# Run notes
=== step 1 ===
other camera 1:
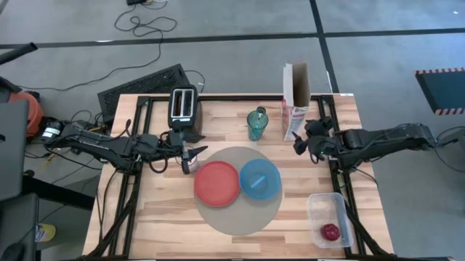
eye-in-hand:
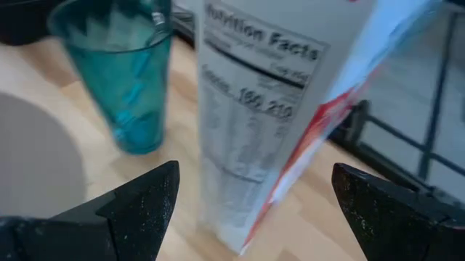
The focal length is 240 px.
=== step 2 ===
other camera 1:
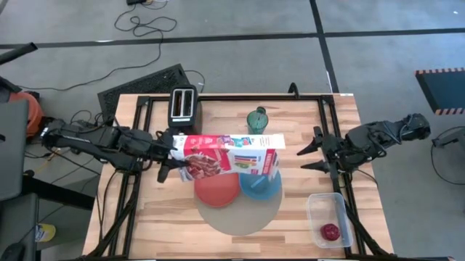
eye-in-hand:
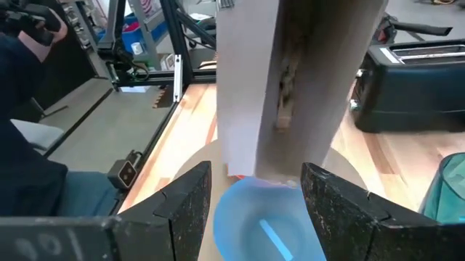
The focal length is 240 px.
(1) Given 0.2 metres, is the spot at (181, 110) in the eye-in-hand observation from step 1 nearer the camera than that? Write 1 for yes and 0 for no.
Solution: 0
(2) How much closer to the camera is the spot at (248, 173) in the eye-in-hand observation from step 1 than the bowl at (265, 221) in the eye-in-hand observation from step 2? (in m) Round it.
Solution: 0.28
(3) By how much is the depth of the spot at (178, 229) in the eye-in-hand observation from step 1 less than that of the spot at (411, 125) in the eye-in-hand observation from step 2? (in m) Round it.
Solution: 0.26
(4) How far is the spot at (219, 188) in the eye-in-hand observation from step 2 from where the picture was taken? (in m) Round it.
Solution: 0.47
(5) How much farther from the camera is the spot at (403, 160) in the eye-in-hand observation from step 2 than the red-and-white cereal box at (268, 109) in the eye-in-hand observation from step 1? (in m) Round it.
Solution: 0.38
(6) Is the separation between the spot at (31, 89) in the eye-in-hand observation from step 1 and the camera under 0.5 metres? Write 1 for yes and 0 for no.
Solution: 1
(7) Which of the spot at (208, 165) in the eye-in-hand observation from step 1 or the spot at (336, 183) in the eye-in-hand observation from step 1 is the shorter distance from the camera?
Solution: spot at (336, 183) in the eye-in-hand observation from step 1
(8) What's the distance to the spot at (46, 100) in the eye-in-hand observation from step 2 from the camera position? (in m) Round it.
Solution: 2.71
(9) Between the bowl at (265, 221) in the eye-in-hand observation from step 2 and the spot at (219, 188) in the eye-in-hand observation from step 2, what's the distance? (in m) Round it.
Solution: 0.11
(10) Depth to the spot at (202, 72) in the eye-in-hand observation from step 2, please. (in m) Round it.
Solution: 0.86
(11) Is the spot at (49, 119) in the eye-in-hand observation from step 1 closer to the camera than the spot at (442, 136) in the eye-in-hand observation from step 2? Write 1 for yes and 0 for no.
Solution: 1
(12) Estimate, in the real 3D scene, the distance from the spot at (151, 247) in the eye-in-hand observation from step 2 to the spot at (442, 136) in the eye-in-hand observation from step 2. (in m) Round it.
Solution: 0.65
